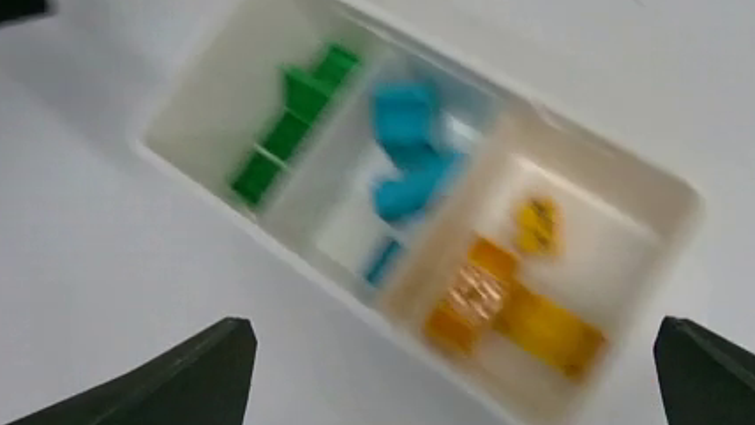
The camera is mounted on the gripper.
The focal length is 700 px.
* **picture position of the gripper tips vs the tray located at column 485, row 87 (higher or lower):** lower
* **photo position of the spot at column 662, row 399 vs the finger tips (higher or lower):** lower
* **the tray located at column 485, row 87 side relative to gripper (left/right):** right
